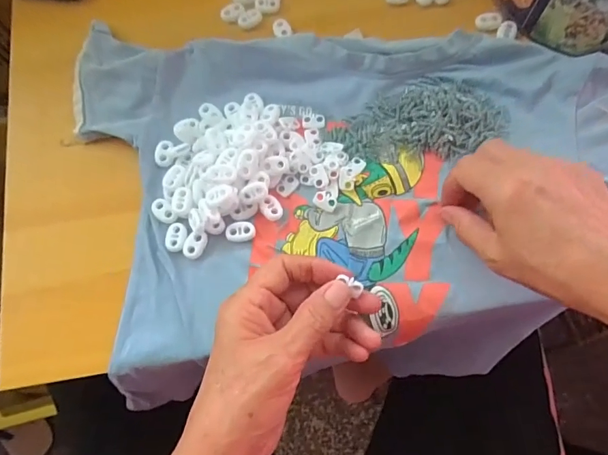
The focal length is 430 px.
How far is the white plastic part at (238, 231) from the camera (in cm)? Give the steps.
Edges: (225, 231), (255, 231)
Actual span ≈ 2.3 cm
Span in the image = 255 − 225 = 30 px
Distance = focal length × actual span / span in the image = 430 × 2.3 / 30 = 33.0 cm
